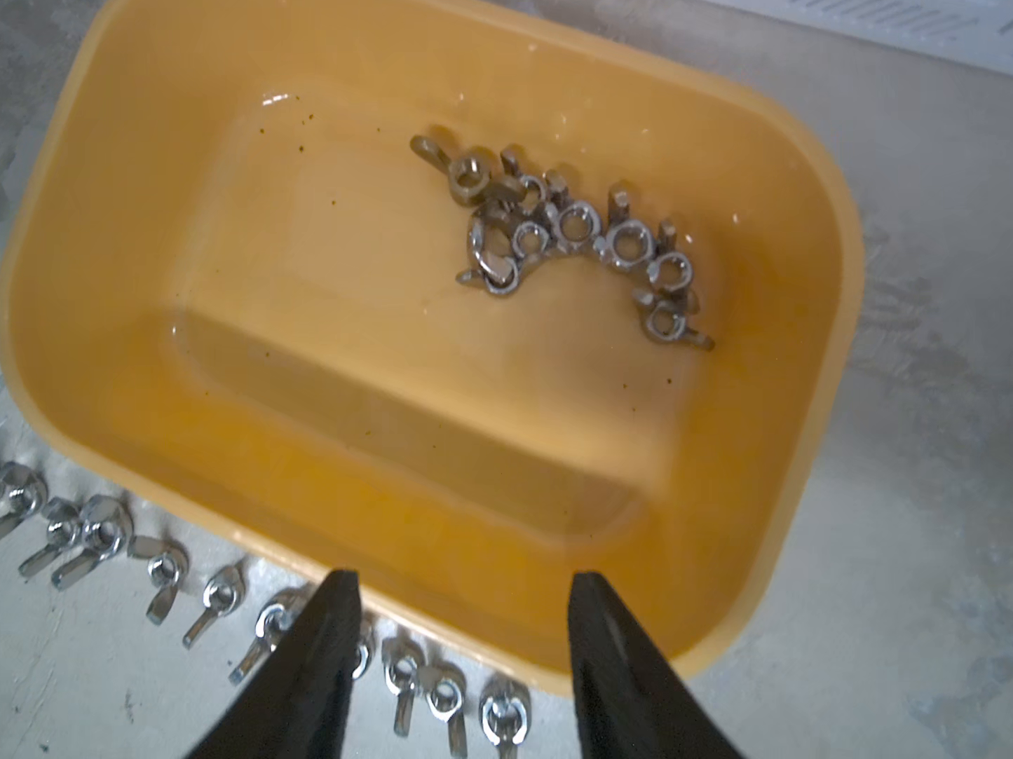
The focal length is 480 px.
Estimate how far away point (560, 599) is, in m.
0.16
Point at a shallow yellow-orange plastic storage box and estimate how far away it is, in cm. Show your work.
Pixel: (40, 224)
Edge pixels: (36, 166), (816, 451)
Span in pixels = sqrt((816 - 36)^2 + (451 - 166)^2) = 830 px
Actual span ≈ 24.8 cm
Distance = focal length * actual span / span in pixels = 480 * 24.8 / 830 = 14.3 cm
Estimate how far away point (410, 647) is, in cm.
20.1
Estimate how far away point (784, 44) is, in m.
0.20
